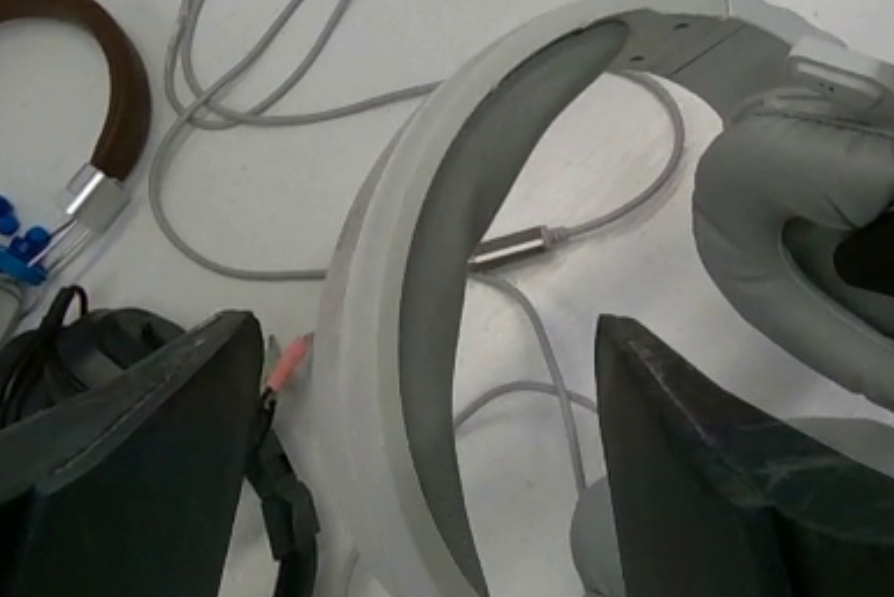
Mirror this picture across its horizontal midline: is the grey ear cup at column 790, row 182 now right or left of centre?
Right
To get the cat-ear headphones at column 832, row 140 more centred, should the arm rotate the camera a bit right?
Yes
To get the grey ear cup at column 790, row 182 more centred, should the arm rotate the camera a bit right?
Yes
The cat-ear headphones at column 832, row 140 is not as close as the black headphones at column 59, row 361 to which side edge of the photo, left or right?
Left
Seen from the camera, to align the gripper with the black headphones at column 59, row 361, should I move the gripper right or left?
Left
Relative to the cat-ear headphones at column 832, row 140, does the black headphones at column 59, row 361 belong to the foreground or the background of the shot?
The background
